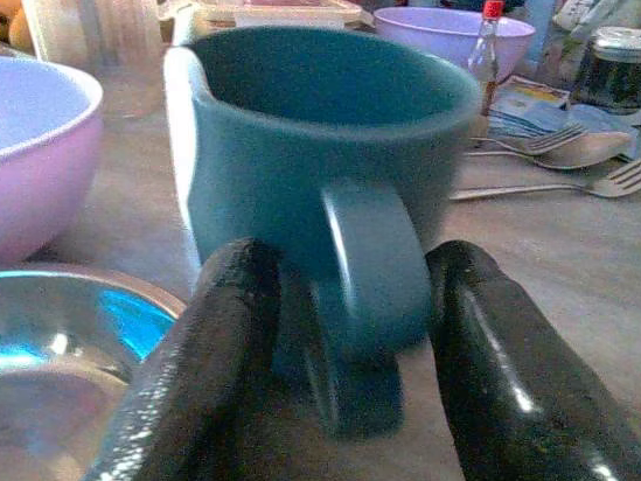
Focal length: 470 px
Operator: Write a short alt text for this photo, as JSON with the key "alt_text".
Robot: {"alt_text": "Two dark gripper fingers on either side of a teal mug's handle, on a table with bowls, forks and a spoon"}
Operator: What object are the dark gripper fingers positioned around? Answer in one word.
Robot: Mug
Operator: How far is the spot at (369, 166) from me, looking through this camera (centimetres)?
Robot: 8.7
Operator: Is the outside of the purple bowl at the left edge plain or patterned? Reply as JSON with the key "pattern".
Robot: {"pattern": "plain"}
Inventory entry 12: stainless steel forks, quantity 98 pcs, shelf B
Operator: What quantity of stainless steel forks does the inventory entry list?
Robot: 98 pcs
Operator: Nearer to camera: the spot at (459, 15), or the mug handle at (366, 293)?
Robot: mug handle at (366, 293)
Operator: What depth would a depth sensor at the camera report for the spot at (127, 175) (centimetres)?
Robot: 27.1
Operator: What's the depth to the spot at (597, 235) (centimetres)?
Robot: 23.7
